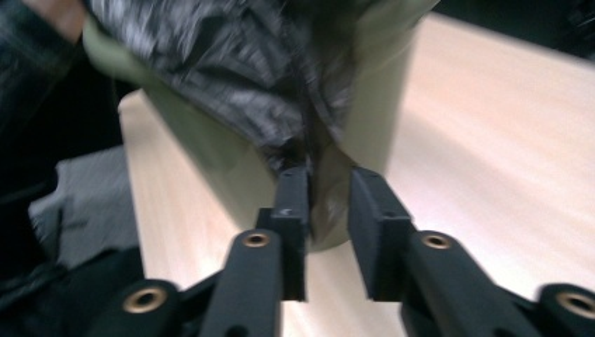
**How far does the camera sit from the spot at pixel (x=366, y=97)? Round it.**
17 cm

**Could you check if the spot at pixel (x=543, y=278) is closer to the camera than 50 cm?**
yes

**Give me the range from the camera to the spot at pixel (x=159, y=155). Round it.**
40 cm

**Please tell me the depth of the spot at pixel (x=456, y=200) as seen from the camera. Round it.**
29 cm

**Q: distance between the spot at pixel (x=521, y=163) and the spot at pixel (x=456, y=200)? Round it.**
9 cm

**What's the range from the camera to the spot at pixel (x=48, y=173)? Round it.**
40 cm

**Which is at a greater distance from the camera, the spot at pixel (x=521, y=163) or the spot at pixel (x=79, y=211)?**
the spot at pixel (x=79, y=211)

